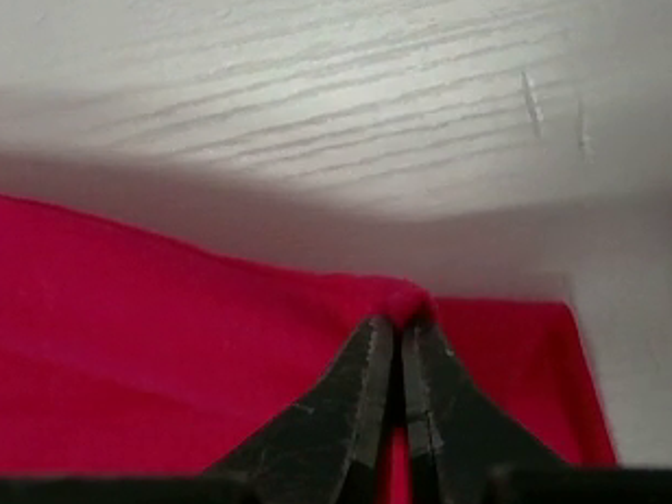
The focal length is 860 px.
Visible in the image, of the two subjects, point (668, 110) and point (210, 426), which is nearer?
point (668, 110)

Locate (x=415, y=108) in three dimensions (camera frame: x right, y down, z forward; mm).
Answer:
(19, -34, 199)

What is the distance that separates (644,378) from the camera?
0.649 ft

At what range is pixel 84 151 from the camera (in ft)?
0.737

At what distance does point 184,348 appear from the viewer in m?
0.217

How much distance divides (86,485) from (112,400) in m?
0.201

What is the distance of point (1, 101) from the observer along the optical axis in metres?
0.228

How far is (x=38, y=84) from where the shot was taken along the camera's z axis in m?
0.224

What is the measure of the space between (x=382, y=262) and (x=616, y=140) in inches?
2.44

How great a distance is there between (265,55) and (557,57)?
0.226ft

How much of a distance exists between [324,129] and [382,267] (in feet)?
0.118

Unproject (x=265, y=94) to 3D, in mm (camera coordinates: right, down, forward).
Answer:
(-17, -38, 208)

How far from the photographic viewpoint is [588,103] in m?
0.188

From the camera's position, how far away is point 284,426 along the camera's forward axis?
0.310ft

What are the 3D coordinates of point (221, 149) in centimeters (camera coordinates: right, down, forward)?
(-2.8, -2.5, 21.4)

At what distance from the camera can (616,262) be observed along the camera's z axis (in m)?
0.194

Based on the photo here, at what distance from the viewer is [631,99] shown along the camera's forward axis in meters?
0.185

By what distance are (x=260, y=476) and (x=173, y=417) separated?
5.89 inches

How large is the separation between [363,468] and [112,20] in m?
0.164

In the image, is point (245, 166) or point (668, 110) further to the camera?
point (245, 166)
